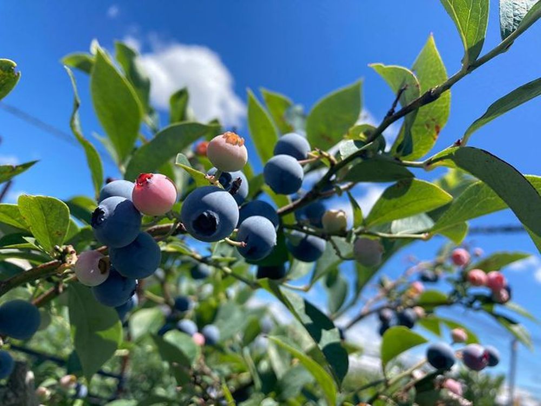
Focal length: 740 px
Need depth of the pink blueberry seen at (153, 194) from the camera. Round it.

0.20 metres

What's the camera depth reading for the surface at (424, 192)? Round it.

0.26 metres

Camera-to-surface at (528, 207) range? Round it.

0.20 metres

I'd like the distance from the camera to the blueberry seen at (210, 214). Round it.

0.19 metres

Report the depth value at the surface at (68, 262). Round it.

0.21 metres

